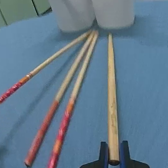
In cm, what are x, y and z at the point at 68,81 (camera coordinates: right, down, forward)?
(-1.9, -0.3, 24.7)

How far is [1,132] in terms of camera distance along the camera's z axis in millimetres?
215

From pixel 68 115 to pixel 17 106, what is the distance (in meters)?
0.081

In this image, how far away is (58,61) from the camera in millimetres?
291

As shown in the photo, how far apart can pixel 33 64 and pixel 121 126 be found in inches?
7.56

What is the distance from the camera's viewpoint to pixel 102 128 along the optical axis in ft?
0.594

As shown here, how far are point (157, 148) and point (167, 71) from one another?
0.332 ft

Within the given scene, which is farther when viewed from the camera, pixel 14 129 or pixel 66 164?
pixel 14 129

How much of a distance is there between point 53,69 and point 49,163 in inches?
5.80

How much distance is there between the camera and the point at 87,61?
0.262 metres

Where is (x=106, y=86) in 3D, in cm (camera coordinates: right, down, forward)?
(2.5, 0.3, 22.2)

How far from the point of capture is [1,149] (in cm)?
19.7

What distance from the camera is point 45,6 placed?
2122mm

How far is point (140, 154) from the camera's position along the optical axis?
5.89 inches

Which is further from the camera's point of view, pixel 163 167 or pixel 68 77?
pixel 68 77

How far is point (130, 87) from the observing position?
8.29 inches

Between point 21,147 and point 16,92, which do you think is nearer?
point 21,147

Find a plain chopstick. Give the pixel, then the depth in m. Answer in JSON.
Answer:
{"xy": [111, 90], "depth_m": 0.189}
